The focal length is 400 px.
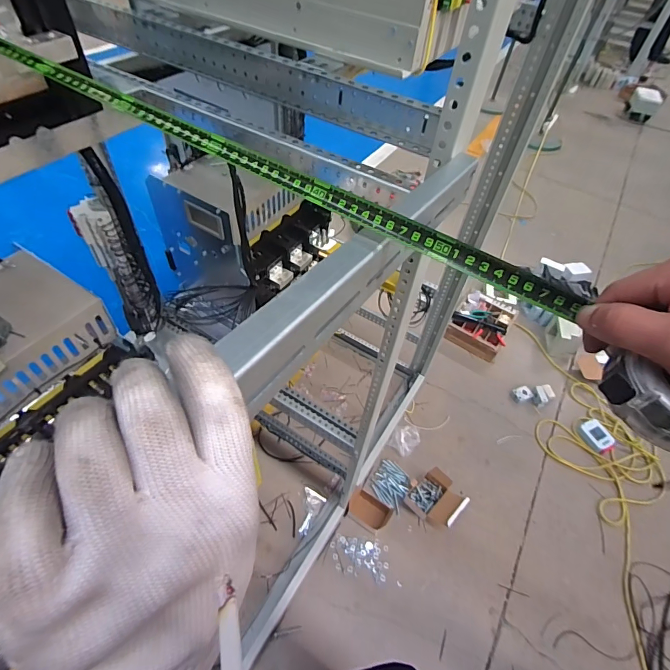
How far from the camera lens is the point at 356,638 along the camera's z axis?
1317 mm

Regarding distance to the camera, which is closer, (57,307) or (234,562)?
(234,562)

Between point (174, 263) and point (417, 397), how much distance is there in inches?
48.39

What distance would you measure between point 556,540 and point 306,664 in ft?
3.476

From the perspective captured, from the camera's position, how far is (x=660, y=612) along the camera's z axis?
58.58 inches

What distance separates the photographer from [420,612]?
139.1cm

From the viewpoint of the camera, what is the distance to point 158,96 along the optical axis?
608 millimetres

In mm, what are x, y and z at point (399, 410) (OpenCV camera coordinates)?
(286, 340, 1782)

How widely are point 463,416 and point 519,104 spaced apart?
132.9cm

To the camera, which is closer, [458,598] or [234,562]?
[234,562]

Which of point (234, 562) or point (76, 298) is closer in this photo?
point (234, 562)

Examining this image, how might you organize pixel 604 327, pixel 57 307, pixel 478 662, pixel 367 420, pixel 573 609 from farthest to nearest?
pixel 573 609, pixel 478 662, pixel 367 420, pixel 57 307, pixel 604 327

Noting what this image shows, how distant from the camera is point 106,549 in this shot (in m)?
0.126

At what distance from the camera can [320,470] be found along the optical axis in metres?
1.623

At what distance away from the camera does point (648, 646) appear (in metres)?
1.430

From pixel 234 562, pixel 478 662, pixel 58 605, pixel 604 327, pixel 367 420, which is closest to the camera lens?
pixel 58 605

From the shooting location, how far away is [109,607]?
0.414 ft

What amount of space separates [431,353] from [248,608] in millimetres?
1166

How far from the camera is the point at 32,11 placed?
0.418 metres

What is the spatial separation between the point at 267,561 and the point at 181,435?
59.18 inches

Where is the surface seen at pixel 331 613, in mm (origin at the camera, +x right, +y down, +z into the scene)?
(-12, 947, 1354)

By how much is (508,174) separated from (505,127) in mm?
120

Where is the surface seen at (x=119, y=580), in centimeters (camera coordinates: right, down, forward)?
(-7.0, 7.9, 12.8)
